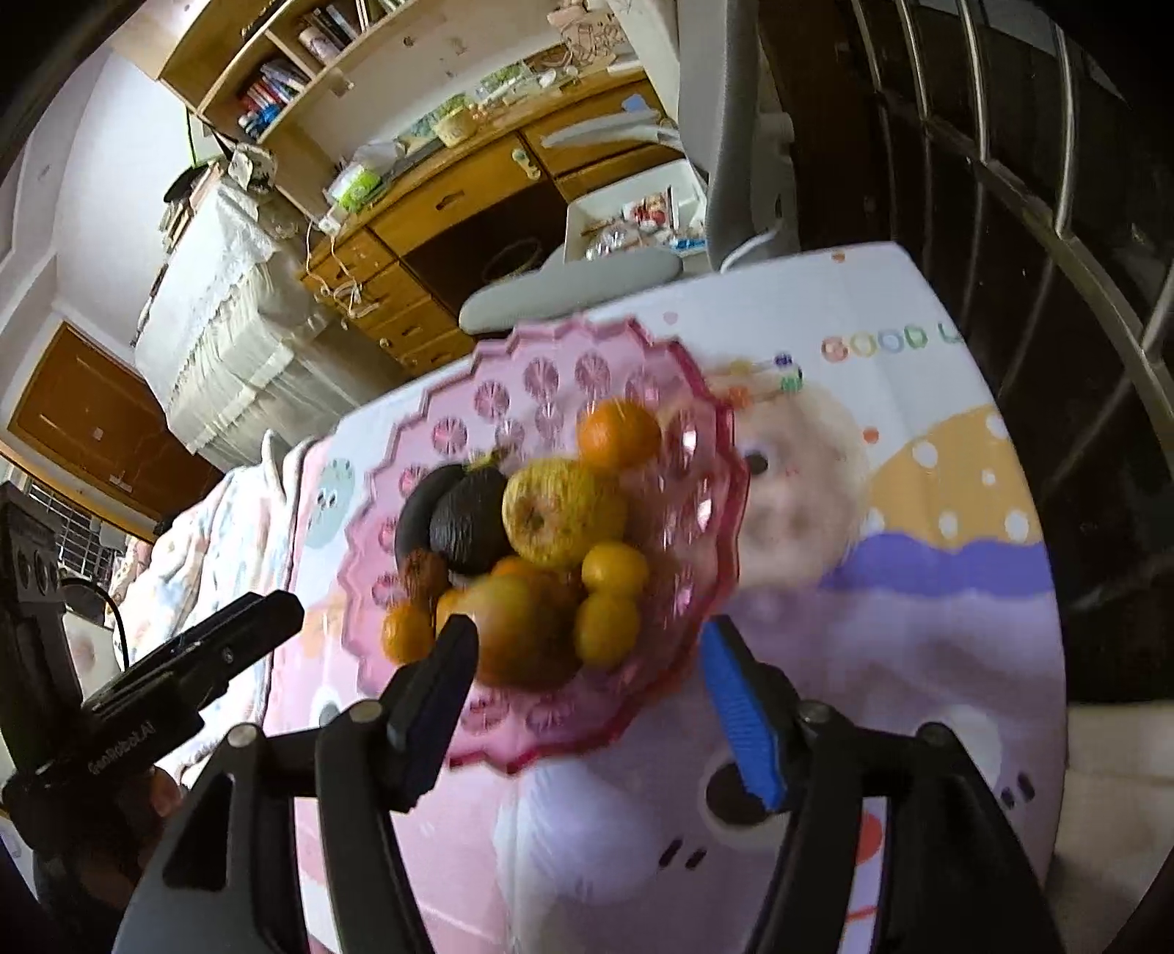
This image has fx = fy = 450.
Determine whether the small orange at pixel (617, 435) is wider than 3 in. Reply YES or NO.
NO

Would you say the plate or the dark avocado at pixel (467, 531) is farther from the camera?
plate

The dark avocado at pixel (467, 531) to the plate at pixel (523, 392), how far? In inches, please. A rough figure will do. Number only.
4

